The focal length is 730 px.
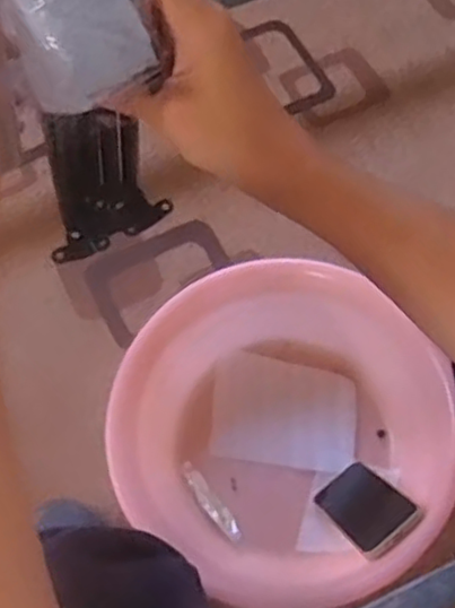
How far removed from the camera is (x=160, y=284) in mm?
984

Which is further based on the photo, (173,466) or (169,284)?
(169,284)

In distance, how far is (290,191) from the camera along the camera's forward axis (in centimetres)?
33.0

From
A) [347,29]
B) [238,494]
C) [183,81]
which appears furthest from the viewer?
[347,29]

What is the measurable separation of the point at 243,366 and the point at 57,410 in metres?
0.236

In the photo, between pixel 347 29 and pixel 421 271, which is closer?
pixel 421 271

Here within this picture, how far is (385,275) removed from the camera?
0.338m

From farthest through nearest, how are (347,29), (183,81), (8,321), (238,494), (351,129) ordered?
(347,29) → (351,129) → (8,321) → (238,494) → (183,81)

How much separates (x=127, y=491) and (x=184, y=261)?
1.150 ft

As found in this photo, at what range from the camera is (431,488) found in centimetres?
73.5

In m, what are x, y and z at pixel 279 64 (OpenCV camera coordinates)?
(0.080, -0.366, 1.120)

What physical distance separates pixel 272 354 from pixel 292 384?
0.046m

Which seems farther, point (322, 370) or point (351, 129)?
point (351, 129)

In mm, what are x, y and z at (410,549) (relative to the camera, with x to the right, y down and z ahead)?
(174, 234, 688)

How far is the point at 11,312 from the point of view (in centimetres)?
93.9

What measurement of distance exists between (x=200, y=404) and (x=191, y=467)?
0.077m

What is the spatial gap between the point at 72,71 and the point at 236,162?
0.078 metres

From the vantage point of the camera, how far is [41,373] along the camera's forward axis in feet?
3.040

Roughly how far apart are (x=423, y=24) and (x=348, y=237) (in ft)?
3.210

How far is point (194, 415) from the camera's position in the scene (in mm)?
890

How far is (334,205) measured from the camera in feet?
1.083

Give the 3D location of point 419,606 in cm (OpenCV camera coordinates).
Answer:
(16.8, 26.4, 63.0)

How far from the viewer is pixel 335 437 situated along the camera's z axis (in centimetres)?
86.9
